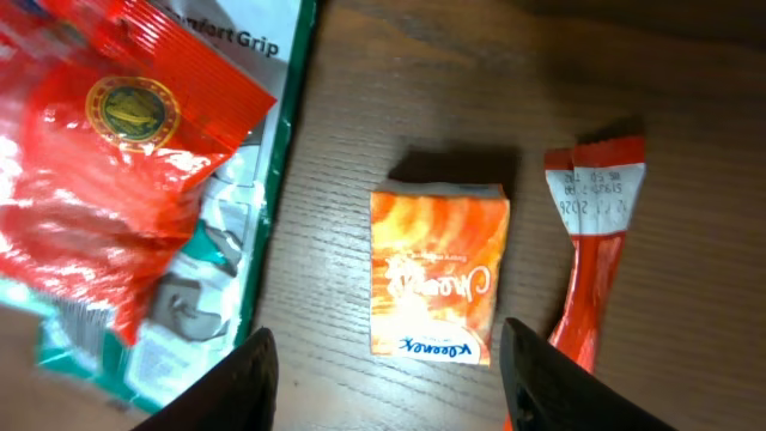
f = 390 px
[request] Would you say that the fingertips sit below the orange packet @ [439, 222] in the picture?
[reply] Yes.
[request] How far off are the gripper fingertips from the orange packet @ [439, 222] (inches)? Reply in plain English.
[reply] The fingertips are 2.4 inches from the orange packet @ [439, 222].
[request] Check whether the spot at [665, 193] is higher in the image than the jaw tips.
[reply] Yes.
